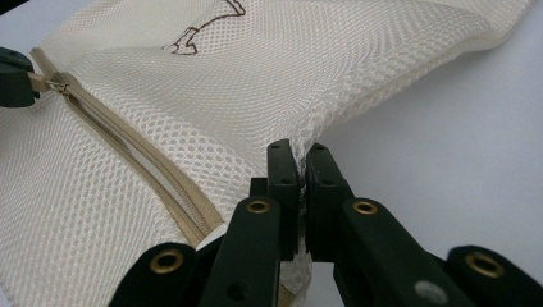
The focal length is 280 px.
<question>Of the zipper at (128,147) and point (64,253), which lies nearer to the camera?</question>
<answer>I'd say point (64,253).</answer>
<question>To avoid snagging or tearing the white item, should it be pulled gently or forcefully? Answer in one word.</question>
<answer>Gently</answer>
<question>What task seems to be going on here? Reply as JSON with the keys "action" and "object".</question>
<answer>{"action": "opening or closing the zipper", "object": "white mesh bag"}</answer>
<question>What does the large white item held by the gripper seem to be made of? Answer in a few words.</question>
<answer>White mesh fabric</answer>
